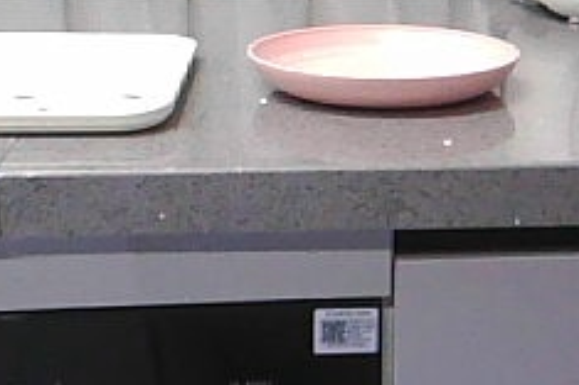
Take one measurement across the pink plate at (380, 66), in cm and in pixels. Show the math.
Physical size ~ 17.9 cm
Endpoints: (259, 66), (511, 66)
Size in the image = 511 - 259 = 252 px
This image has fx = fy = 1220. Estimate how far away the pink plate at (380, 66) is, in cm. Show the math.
Distance from the camera = focal length * physical size / size in the image = 1220 * 17.9 / 252 = 86.7 cm
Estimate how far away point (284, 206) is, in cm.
72.2
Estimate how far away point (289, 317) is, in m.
0.767
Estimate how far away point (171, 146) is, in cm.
76.5
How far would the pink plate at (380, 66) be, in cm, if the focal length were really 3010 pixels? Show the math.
Distance from the camera = focal length * physical size / size in the image = 3010 * 17.9 / 252 = 213.8 cm
